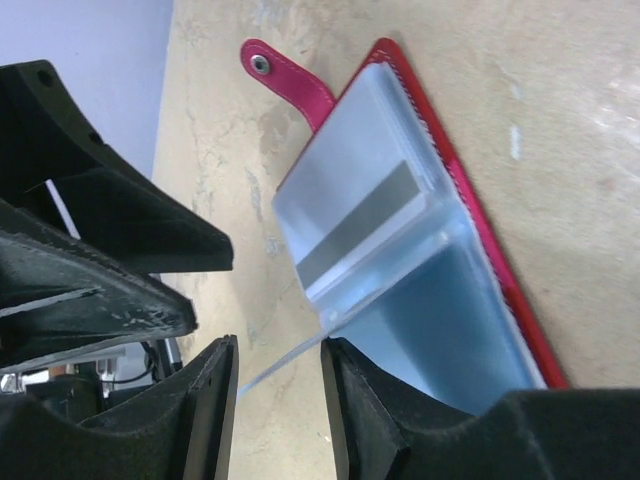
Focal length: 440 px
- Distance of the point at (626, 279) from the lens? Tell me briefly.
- I'd say 10.3 cm.
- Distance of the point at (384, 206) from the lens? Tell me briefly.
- I'd say 15.3 cm.
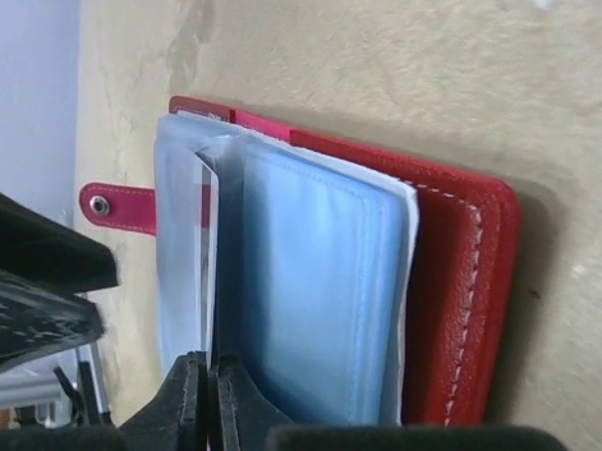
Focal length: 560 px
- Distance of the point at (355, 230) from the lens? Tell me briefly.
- I'd say 9.4 cm.
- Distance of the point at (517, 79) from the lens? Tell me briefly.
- I'd say 8.1 cm.
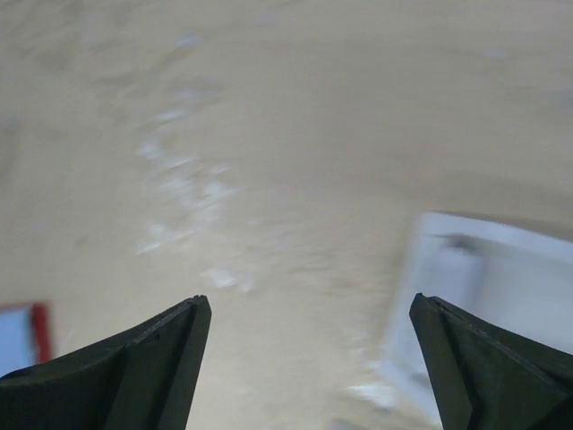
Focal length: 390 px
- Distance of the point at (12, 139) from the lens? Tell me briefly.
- I'd say 39.8 cm.
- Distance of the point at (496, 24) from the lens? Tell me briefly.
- I'd say 28.5 cm.
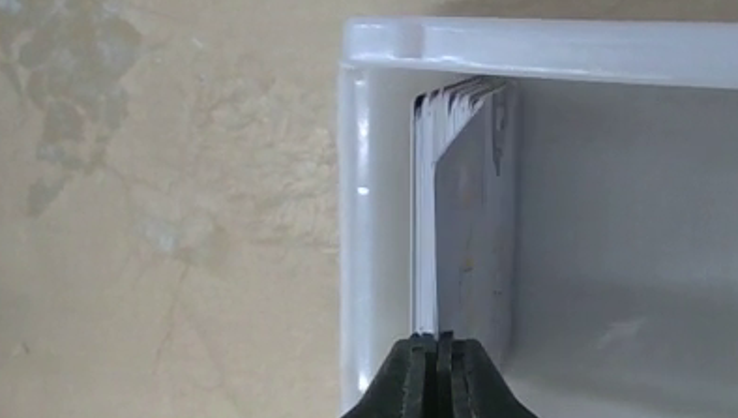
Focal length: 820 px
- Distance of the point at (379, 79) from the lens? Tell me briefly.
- I'd say 25.4 cm.
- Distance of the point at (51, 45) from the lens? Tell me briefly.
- I'd say 35.8 cm.
